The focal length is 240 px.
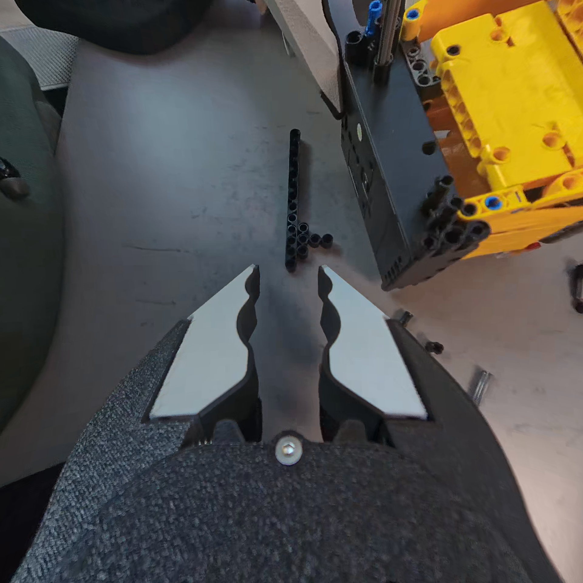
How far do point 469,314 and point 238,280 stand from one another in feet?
0.481

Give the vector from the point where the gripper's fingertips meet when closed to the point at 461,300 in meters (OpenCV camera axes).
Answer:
(0.110, 0.020, 0.006)

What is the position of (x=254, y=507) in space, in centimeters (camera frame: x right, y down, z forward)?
(-0.7, 3.9, 4.4)

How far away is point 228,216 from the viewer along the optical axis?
175mm

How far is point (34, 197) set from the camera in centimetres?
15.3

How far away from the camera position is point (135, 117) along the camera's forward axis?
0.192 m

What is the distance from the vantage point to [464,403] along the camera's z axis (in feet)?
0.213

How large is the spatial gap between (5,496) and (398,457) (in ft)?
0.717

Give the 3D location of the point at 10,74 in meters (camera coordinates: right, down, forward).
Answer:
(-0.201, -0.156, 0.175)

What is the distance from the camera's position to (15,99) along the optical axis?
169mm

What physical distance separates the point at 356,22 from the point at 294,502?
187 millimetres

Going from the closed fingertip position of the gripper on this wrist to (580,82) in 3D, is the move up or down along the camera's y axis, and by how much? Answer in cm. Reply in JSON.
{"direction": "up", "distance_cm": 5.8}

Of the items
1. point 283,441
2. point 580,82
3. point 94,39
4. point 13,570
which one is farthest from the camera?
point 94,39

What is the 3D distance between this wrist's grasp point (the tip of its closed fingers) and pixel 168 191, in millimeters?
112

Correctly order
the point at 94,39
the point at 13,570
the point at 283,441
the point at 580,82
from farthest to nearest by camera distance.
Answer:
the point at 94,39 > the point at 13,570 > the point at 580,82 > the point at 283,441

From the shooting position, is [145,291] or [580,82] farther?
[145,291]

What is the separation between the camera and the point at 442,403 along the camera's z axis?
6.5cm

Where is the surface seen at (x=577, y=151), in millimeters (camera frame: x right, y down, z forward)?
(96, -47, 82)

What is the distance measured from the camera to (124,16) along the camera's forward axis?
18.7 cm

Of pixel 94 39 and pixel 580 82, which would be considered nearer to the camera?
pixel 580 82

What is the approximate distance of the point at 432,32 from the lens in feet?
0.366

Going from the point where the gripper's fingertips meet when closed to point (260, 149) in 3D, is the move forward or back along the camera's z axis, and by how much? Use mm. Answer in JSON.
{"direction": "forward", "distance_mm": 30}

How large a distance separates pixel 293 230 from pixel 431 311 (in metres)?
0.105

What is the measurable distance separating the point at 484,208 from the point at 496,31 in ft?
0.244

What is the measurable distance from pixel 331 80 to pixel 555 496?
10.08 inches

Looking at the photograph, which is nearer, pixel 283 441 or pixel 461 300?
pixel 283 441

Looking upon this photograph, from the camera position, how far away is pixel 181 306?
16.6cm
